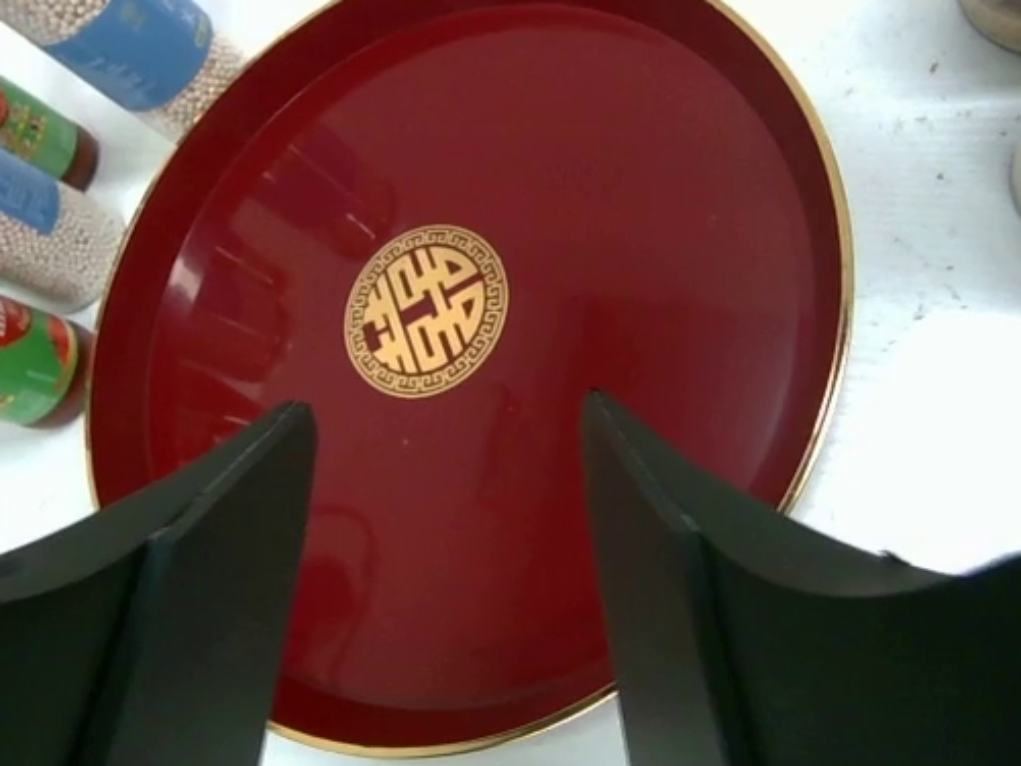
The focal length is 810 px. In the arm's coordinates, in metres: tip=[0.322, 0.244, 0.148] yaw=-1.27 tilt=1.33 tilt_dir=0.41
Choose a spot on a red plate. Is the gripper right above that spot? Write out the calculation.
Red plate: pixel (524, 178)
Going straight down, the gripper lands at: (626, 523)
Offset right in the picture ~ -0.025 m
Offset up in the picture ~ 0.130 m
Picture right, in the arm's axes = (cos(yaw), sin(yaw)) = (cos(-1.27), sin(-1.27)) = (0.296, -0.955)
Picture up, in the arm's axes = (-sin(yaw), cos(yaw)) = (0.955, 0.296)
Move = offset right * picture right + offset up * picture up = -0.025 * (0.296, -0.955) + 0.130 * (0.955, 0.296) = (0.117, 0.062) m
New position = tip + move = (0.322, 0.244) + (0.117, 0.062) = (0.439, 0.306) m
Distance to move = sqrt(0.117**2 + 0.062**2) = 0.132 m
Lined up (within 0.02 m)? 0.132 >= 0.02, so no
